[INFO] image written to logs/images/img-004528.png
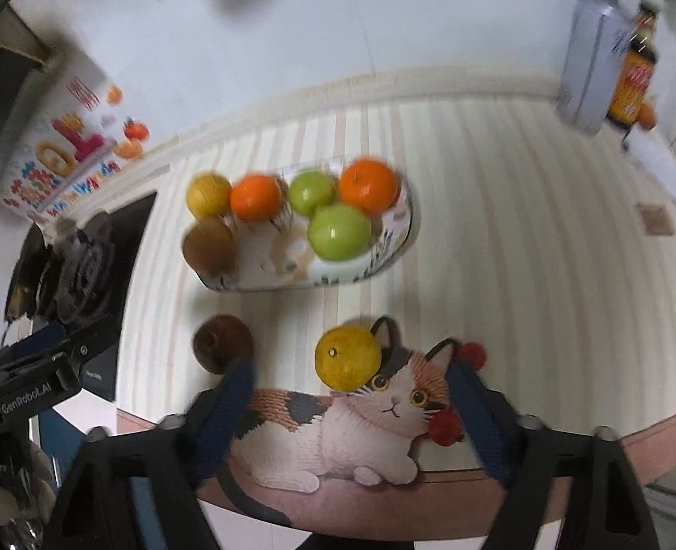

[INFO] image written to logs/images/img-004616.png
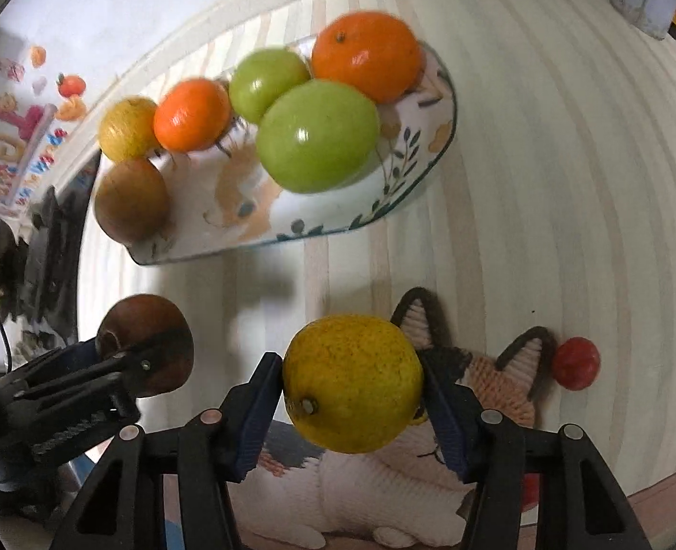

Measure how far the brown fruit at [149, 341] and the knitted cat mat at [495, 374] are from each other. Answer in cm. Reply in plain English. The actual distance between the brown fruit at [149, 341] and the knitted cat mat at [495, 374] is close to 17.8 centimeters.
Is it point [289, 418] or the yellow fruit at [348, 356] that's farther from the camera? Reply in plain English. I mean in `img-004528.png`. For point [289, 418] versus the yellow fruit at [348, 356], the deeper object is point [289, 418].
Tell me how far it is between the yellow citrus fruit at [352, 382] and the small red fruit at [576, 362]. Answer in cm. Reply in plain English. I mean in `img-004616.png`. The small red fruit at [576, 362] lies at a distance from the yellow citrus fruit at [352, 382] of about 10.7 centimeters.
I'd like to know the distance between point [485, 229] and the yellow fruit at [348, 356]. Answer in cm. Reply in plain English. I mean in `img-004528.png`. Point [485, 229] and the yellow fruit at [348, 356] sit about 19.6 centimeters from each other.
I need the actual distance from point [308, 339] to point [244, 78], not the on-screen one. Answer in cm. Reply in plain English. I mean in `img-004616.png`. A straight line from point [308, 339] to point [244, 78] would be 15.5 centimeters long.
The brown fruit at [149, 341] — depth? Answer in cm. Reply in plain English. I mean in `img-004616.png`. The camera's distance to the brown fruit at [149, 341] comes out to 12.9 centimeters.
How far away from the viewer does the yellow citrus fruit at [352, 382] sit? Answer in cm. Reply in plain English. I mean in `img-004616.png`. The camera sees the yellow citrus fruit at [352, 382] at a depth of 8.7 centimeters.
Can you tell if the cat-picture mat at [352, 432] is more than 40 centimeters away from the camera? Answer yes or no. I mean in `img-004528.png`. No
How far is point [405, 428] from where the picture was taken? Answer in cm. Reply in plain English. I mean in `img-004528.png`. The photo places point [405, 428] at a depth of 23.9 centimeters.
